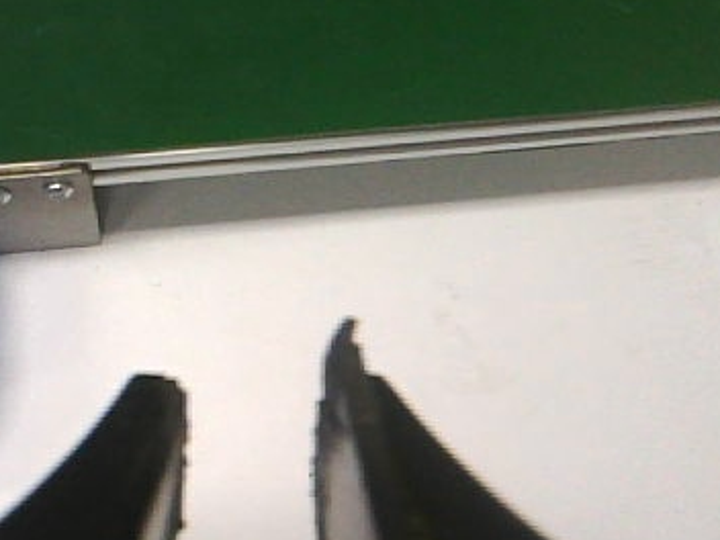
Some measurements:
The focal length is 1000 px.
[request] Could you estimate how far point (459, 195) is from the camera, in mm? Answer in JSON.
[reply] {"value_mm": 348}
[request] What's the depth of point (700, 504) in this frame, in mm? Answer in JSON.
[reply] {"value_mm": 336}
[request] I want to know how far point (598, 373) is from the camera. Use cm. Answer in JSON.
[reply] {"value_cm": 34.1}
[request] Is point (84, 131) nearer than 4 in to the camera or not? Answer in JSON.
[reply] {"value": false}
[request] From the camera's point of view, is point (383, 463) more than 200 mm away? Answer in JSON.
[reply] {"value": false}
